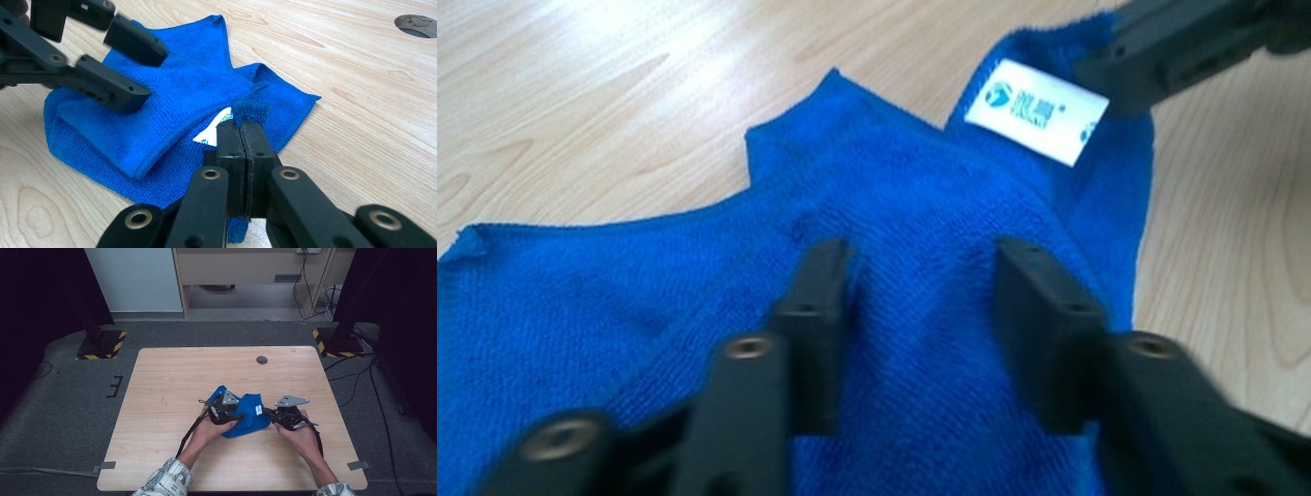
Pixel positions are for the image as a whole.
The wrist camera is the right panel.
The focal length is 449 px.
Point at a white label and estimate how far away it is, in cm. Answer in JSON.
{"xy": [1037, 122], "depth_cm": 14.6}
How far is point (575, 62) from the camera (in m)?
0.211
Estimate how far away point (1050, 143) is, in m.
0.144
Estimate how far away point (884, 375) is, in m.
0.090
